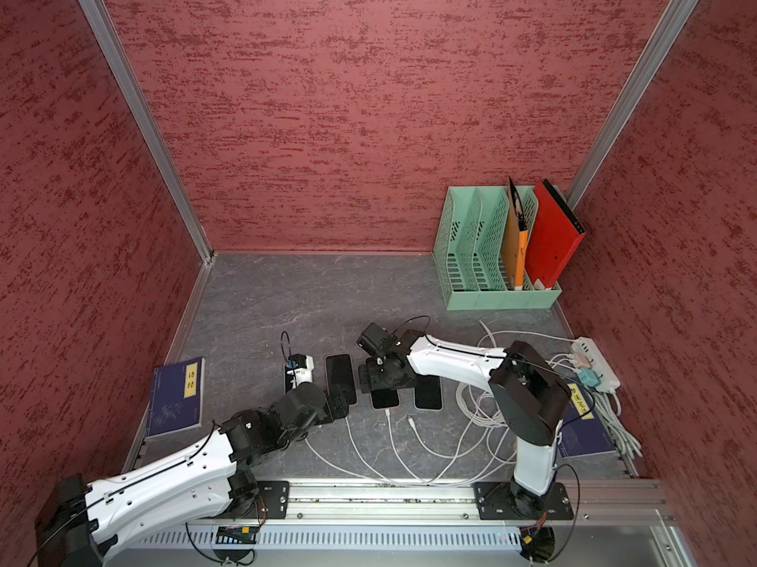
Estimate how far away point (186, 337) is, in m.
1.03
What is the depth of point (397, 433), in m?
0.85
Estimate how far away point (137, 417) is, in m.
0.89
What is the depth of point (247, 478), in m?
0.67
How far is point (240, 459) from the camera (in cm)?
52.5
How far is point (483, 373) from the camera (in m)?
0.52
